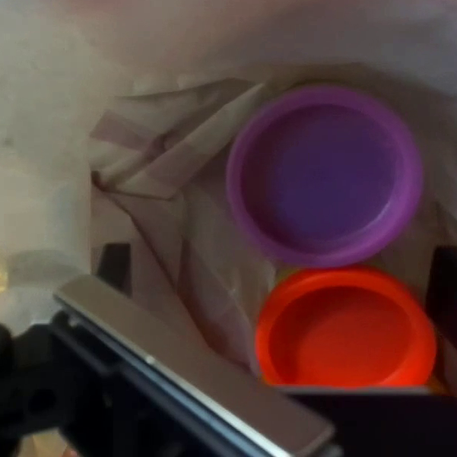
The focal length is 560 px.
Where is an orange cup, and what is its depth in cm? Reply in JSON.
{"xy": [344, 330], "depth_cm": 16.6}
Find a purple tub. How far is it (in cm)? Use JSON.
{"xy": [324, 159], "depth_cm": 14.6}
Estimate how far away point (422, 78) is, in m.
0.152
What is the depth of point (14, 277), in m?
0.169
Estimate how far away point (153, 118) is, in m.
0.191
